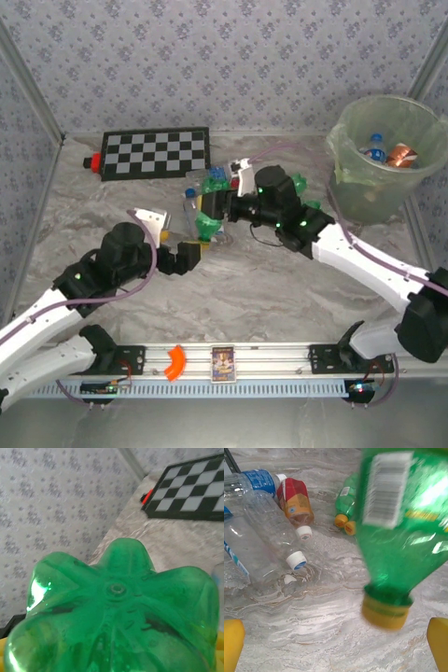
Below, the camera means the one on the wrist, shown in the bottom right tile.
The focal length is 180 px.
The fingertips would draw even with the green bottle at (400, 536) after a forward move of 1.5 centimetres.
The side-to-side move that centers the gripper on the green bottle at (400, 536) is 3.1 centimetres right.
